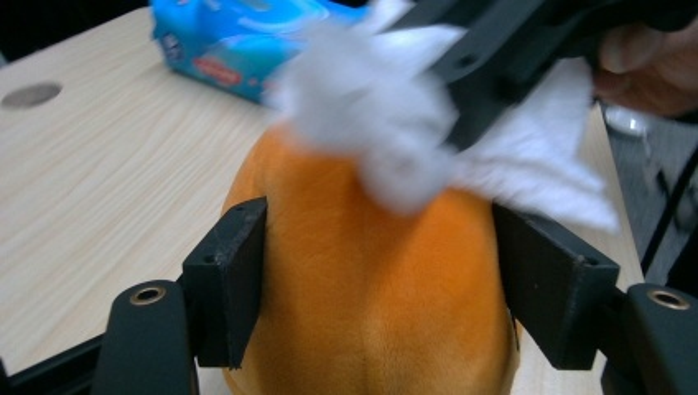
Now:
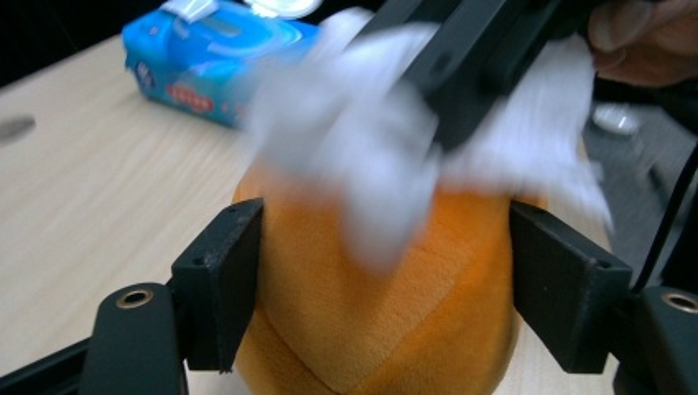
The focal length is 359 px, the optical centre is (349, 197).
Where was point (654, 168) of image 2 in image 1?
[662, 172]
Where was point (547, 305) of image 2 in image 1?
on the gripper
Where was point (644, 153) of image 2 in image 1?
[652, 157]
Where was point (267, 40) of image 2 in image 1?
[297, 16]
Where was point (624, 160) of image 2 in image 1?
[632, 162]
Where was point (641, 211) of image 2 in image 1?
[646, 214]
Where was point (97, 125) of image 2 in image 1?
[123, 95]
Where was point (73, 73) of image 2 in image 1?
[96, 42]
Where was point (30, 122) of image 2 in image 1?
[56, 88]
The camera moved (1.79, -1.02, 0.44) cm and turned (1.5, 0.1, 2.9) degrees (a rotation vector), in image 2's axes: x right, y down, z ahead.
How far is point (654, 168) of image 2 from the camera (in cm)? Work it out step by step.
In image 1: (662, 172)
Lens distortion: small
Without the rotation = (662, 172) rotated by (-1.5, -0.1, -2.9) degrees = (659, 166)
Shift in x = 659 - 654 = 5 px, too small to triangulate
Depth ~ 123.8 cm
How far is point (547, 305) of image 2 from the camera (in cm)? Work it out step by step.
In image 1: it moves with the camera, so can't triangulate
Depth ~ 7.7 cm
